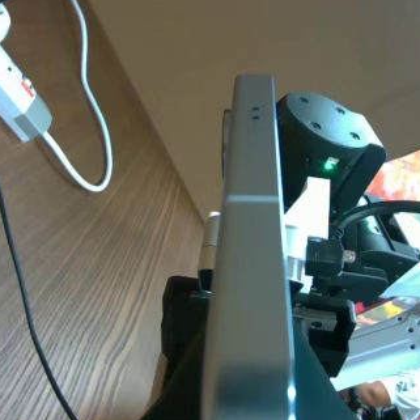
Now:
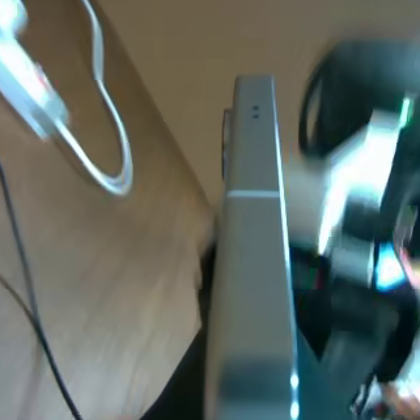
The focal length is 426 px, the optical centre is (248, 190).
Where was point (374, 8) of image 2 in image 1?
[356, 18]
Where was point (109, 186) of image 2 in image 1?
[88, 186]
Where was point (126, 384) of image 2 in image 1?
[98, 375]
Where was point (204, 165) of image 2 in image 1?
[187, 162]
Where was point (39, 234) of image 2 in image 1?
[20, 236]
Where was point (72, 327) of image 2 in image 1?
[49, 323]
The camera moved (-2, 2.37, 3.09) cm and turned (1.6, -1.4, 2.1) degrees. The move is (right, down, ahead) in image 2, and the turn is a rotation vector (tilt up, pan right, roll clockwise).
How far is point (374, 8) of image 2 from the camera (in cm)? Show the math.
In image 1: (356, 18)
Lens distortion: small
Corrected for the turn = (356, 18) rotated by (-1.6, 1.4, -2.1) degrees = (360, 27)
Shift in y = 27 − 8 = 19 px
Pixels from centre = 27 − 190 = -163 px
Depth = (focal length × move down − pixels from centre × move ahead) ÷ shift = (426 × 2.37 − (-163) × 3.09) ÷ 19 = (1009.62 − (-503.67)) ÷ 19 = 1513.29 ÷ 19 = 79.6 cm
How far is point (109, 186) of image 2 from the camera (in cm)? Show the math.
In image 1: (88, 186)
Lens distortion: small
Corrected for the turn = (88, 186) rotated by (-1.6, 1.4, -2.1) degrees = (100, 204)
Shift in y = 204 − 186 = 18 px
Pixels from centre = 204 − 190 = 14 px
Depth = (focal length × move down − pixels from centre × move ahead) ÷ shift = (426 × 2.37 − 14 × 3.09) ÷ 18 = (1009.62 − 43.26) ÷ 18 = 966.36 ÷ 18 = 53.7 cm
